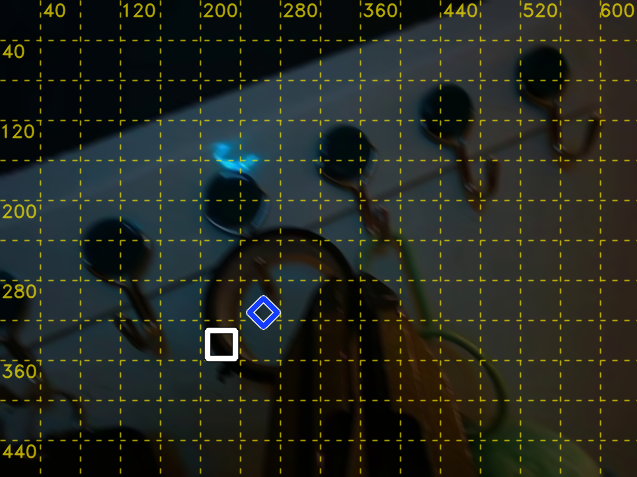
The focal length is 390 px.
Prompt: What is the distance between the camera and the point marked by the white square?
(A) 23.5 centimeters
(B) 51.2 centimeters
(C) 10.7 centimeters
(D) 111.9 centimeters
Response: (C)

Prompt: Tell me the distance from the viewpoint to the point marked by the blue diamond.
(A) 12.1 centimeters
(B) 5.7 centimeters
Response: (A)

